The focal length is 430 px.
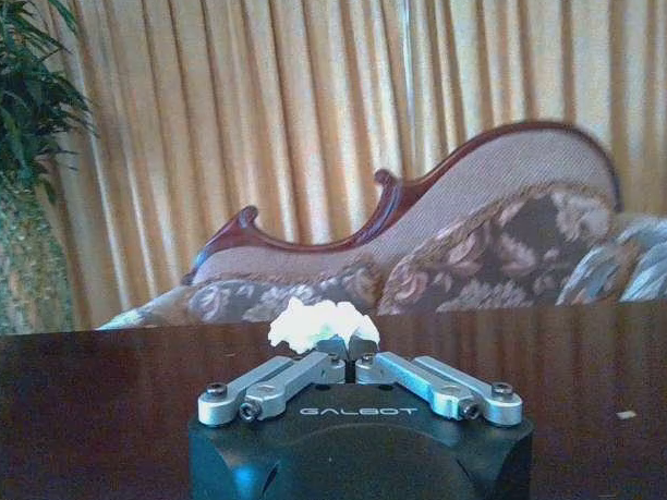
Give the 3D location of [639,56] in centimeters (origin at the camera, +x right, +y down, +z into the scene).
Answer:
(135.1, -85.8, 190.3)

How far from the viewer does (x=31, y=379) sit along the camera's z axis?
441mm

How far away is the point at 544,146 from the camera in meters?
1.490

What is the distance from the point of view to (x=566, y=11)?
1916 mm

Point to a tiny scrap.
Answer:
[625, 415]

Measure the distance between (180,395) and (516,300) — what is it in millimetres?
1142

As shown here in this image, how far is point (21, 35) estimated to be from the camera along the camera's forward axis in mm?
1792

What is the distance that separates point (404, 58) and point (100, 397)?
201.4 centimetres

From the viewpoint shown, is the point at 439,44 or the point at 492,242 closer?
the point at 492,242

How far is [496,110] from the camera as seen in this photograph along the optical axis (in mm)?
2042

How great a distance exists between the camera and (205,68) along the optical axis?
2.189 m

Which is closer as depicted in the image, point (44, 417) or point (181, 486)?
point (181, 486)

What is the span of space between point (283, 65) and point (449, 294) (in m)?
1.452

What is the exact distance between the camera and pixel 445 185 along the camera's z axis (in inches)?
62.31

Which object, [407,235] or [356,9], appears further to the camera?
[356,9]

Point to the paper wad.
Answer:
(323, 324)

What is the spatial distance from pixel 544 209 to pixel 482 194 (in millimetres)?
252

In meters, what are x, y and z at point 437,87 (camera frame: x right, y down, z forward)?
(0.493, -0.771, 2.027)

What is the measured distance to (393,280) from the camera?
56.00 inches
